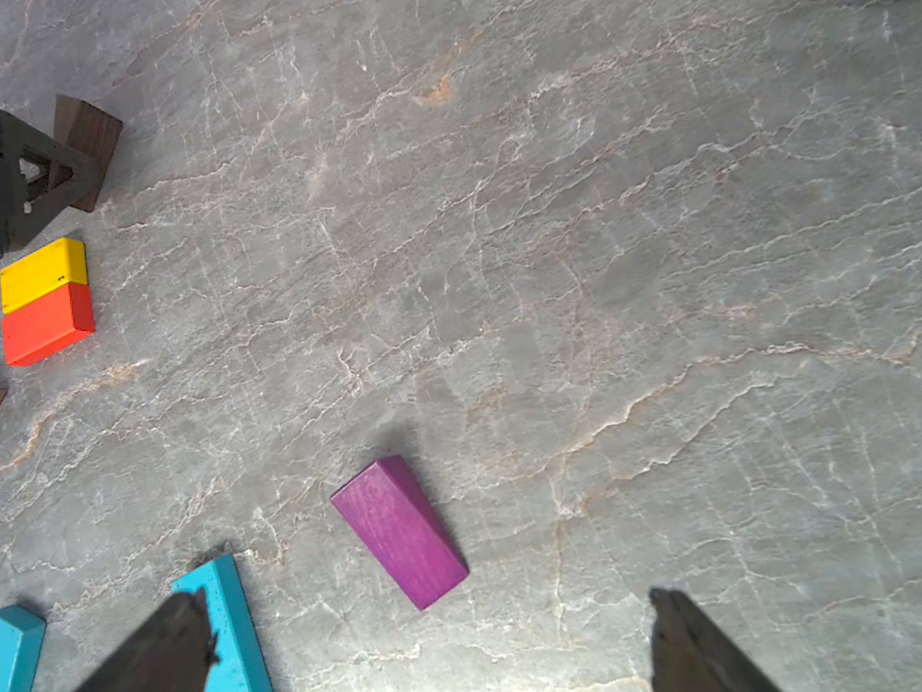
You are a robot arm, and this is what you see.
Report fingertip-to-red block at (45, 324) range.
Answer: 13.6 inches
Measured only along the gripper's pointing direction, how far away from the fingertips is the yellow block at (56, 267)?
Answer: 10.4 inches
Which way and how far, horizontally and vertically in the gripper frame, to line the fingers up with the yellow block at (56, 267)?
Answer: Left by 9.0 inches; down by 2.0 inches
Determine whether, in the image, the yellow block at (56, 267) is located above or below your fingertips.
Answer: Above
